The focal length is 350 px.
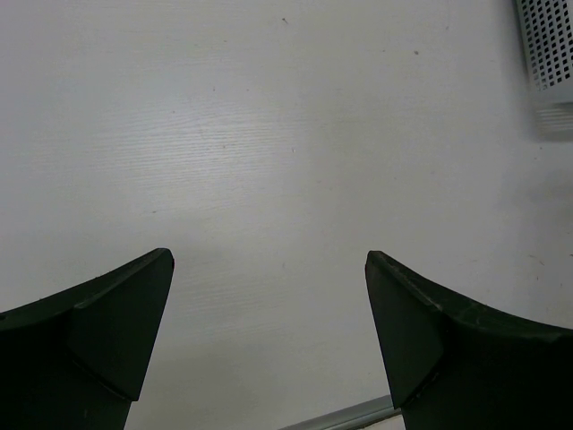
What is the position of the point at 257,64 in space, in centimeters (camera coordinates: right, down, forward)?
(-2.9, -20.0, 45.4)

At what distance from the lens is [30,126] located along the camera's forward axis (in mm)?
384

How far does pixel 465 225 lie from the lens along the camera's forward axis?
1.733 feet

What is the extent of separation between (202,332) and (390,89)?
0.419m

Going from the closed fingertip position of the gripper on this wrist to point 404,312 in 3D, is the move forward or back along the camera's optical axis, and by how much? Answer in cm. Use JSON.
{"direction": "back", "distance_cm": 4.6}

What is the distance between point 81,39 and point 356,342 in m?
0.506

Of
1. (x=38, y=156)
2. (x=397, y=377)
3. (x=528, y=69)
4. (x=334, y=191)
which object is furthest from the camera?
(x=528, y=69)

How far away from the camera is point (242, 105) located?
447mm

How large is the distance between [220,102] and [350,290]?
29.8 cm

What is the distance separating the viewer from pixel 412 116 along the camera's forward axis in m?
0.512

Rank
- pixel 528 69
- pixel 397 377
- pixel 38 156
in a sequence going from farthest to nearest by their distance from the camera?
pixel 528 69
pixel 38 156
pixel 397 377

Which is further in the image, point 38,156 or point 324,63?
point 324,63

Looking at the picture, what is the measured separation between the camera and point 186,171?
42.6cm

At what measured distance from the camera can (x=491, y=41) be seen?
0.558m

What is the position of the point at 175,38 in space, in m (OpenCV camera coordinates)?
(-0.129, -0.220, 0.428)

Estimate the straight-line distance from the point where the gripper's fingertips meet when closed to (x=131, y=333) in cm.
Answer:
6.0

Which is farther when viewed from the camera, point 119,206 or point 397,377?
point 119,206

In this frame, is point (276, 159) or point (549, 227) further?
point (549, 227)

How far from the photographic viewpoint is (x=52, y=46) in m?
0.393

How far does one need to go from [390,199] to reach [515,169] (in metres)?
0.236

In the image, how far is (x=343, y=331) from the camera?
0.470m

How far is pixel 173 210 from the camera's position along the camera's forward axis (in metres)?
0.420

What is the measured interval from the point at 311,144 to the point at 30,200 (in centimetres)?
33.6

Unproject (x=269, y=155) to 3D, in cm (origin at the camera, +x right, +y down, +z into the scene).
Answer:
(-1.3, -8.1, 45.3)

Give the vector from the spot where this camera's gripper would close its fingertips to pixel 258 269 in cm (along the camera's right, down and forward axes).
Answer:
(-2.2, 4.7, 29.3)

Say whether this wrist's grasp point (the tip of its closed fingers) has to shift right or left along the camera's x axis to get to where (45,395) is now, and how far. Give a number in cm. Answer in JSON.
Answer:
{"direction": "left", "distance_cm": 4.3}

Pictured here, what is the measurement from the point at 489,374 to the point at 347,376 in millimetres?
450
